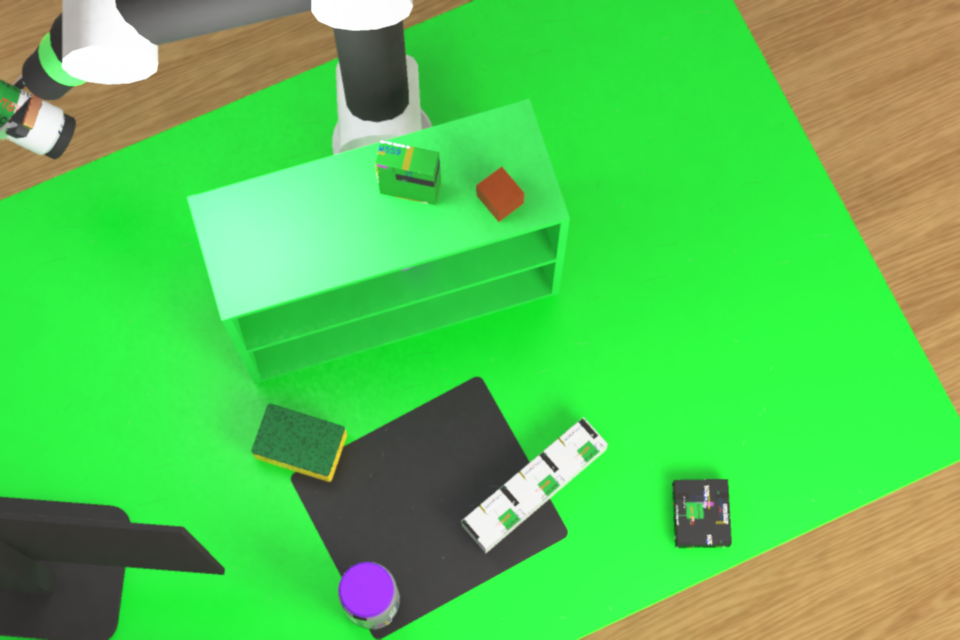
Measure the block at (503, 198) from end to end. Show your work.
Real size ~ 4.7 cm
Edge pixels: (487, 177), (513, 210)
Size in the image = sqrt((513 - 487)**2 + (210 - 177)**2) = 42 px
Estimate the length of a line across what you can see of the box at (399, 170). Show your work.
Real size ~ 7.2 cm
Edge pixels: (375, 166), (440, 179)
Size in the image = sqrt((440 - 375)**2 + (179 - 166)**2) = 66 px
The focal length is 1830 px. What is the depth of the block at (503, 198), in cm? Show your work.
Distance = focal length * real size / size in the image = 1830 * 4.7 / 42 = 204.8 cm
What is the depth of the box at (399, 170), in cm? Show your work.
Distance = focal length * real size / size in the image = 1830 * 7.2 / 66 = 199.6 cm
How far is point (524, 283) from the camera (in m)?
2.35
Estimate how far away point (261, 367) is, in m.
2.32
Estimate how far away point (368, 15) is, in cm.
188.5
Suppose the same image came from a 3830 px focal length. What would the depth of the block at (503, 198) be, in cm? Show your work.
Distance = focal length * real size / size in the image = 3830 * 4.7 / 42 = 428.6 cm
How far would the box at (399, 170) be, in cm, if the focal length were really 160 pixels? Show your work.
Distance = focal length * real size / size in the image = 160 * 7.2 / 66 = 17.5 cm
